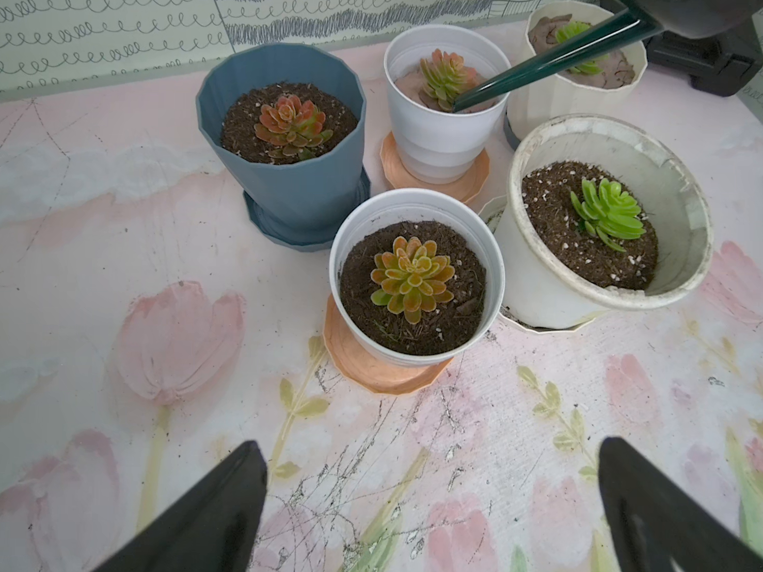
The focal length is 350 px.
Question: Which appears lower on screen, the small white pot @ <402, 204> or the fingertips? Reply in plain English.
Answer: The fingertips are lower in the picture.

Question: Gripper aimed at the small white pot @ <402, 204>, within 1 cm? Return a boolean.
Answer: False

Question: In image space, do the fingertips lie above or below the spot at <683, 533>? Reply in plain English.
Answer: The fingertips appear above the spot at <683, 533> in the shot.

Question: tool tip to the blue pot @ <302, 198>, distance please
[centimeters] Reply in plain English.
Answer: The straight-line distance between the gripper tips and the blue pot @ <302, 198> is 26 cm.

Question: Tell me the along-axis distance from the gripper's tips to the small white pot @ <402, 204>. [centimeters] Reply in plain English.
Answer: Counting only the direction the gripper points, the small white pot @ <402, 204> is ahead of the jaw tips by 22 cm.

